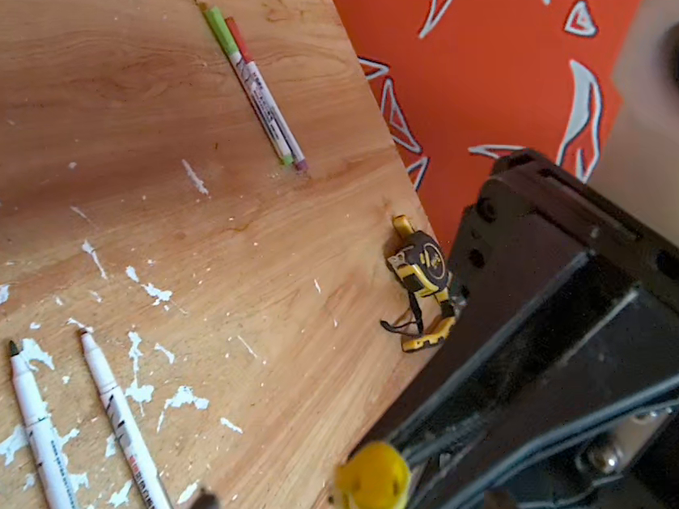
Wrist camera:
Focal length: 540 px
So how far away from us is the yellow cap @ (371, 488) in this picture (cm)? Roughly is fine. 11
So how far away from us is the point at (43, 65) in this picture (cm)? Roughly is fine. 31
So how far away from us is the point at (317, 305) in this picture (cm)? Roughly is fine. 46
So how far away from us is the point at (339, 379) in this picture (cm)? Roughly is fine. 46
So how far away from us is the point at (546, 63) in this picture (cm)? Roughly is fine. 68
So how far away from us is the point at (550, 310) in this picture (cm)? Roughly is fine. 14
